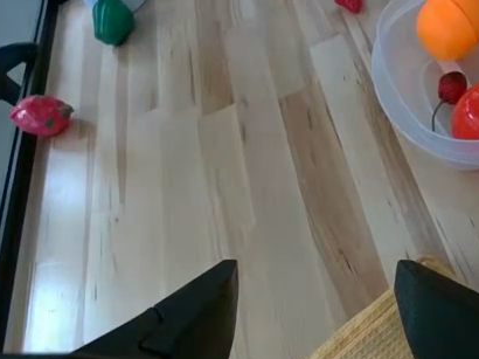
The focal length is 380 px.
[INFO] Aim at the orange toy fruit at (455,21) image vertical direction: up
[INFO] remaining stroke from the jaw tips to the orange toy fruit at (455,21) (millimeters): 213
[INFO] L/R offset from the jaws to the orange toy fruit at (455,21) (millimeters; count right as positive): 111
